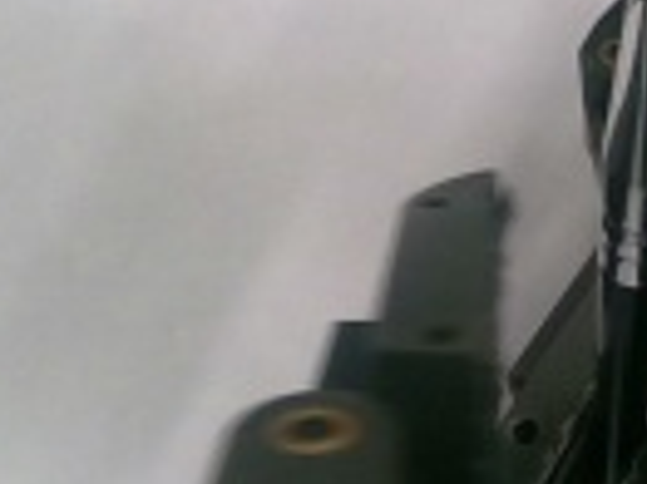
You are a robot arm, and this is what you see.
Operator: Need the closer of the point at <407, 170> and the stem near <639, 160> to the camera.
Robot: The stem near <639, 160>.
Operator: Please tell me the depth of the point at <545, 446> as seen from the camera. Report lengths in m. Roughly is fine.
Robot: Approximately 0.12 metres.
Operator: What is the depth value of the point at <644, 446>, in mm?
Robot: Approximately 111 millimetres.
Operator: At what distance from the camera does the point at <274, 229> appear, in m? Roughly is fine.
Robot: Approximately 0.22 metres.
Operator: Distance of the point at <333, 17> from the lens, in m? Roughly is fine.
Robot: Approximately 0.26 metres.
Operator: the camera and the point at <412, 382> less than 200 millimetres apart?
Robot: Yes.
